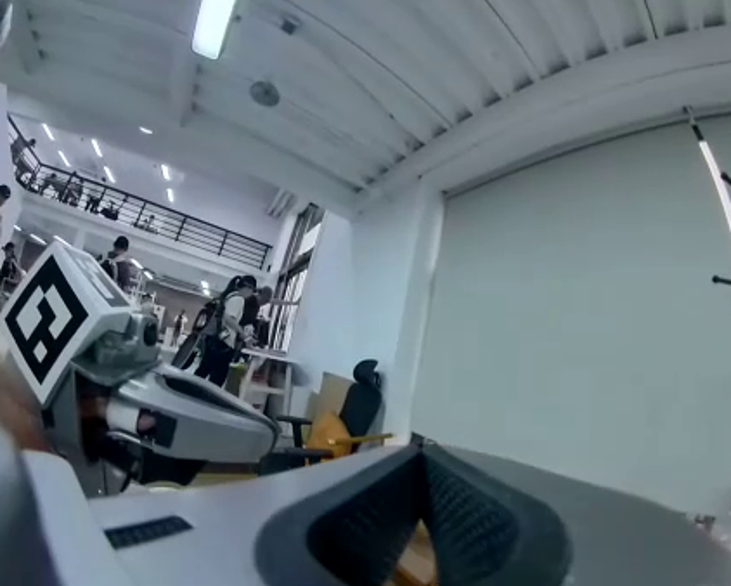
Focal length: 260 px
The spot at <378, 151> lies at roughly 234 centimetres from the camera.
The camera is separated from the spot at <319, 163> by 270 centimetres.
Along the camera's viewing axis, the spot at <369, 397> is 162 centimetres out.
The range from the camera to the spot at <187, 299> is 726 centimetres.
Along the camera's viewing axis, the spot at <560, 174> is 125 centimetres out.
